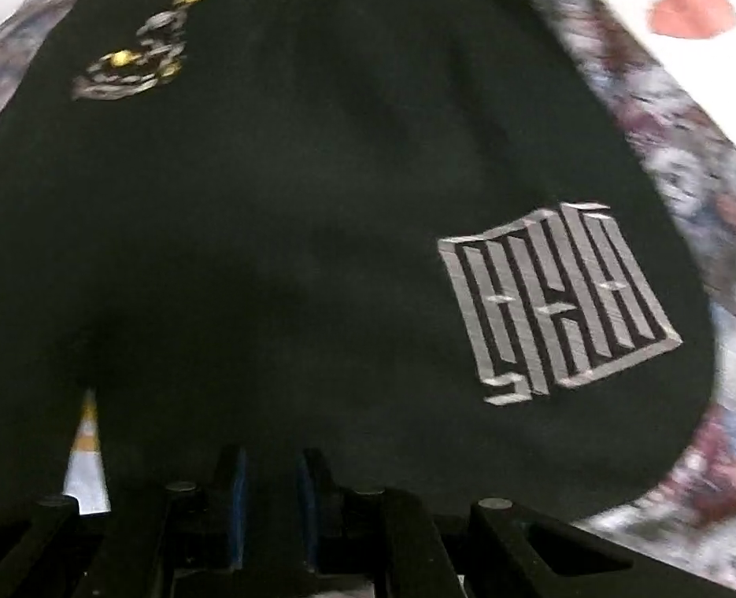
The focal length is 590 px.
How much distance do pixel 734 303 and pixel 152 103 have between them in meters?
0.347

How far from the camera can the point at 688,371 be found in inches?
8.43

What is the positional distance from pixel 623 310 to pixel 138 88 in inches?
12.70

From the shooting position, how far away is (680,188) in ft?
0.802

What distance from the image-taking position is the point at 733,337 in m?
0.216

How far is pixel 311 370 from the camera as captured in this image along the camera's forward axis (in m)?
0.248

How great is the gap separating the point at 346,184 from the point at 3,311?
8.68 inches

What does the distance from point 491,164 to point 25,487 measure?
0.292 meters

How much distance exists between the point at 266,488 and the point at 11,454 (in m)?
0.158

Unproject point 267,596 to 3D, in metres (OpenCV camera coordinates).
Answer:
(-0.038, 0.123, 0.214)

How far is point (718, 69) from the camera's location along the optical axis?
0.275 m

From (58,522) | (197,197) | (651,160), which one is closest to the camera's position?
(58,522)

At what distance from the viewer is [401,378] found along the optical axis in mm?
238

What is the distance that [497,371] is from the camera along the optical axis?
0.231 m

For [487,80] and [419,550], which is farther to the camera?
[487,80]

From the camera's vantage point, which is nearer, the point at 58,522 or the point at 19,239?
the point at 58,522

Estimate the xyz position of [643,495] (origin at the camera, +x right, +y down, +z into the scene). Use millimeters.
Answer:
(109, 74, 199)

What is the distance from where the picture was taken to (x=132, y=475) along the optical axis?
0.249 m

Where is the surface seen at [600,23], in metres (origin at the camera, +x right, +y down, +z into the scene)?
(0.132, -0.149, 0.276)

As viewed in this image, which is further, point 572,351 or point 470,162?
point 470,162

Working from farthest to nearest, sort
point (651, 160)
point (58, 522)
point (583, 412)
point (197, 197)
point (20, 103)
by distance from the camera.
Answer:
point (20, 103)
point (197, 197)
point (651, 160)
point (583, 412)
point (58, 522)

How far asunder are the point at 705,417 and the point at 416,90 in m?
0.211

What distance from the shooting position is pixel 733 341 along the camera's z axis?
215mm
